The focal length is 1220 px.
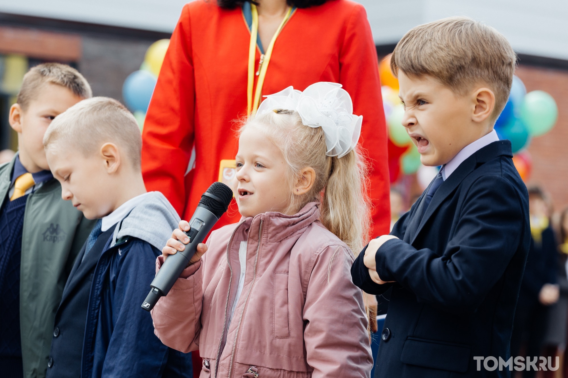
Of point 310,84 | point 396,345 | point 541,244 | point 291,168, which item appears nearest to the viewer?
point 396,345

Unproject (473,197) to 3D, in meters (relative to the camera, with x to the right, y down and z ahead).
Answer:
(0.48, 0.02, 3.08)

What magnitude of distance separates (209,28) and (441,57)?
5.85 ft

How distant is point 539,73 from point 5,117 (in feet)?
30.6

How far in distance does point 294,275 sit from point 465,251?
80cm

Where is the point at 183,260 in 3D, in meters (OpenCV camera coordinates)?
(-0.28, 0.20, 3.40)

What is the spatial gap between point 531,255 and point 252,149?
28.4ft

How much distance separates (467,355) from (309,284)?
0.70m

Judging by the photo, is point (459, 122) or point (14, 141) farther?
point (14, 141)

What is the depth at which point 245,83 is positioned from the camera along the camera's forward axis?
4699 mm

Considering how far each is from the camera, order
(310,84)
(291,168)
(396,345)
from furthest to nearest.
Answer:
(310,84), (291,168), (396,345)

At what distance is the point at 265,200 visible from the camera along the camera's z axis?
3.84 metres

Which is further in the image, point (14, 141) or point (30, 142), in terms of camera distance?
point (14, 141)

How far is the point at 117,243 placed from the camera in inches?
167

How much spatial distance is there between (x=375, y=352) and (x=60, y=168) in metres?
1.45

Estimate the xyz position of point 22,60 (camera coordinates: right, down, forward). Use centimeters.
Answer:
(-364, -179, 1702)

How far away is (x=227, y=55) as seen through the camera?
4.73m

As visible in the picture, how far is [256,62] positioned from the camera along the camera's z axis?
4711 mm

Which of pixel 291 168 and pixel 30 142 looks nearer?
pixel 291 168

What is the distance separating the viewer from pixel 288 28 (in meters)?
4.75

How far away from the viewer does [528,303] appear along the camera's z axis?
12250 millimetres

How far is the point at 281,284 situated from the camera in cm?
363

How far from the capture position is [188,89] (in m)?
4.92
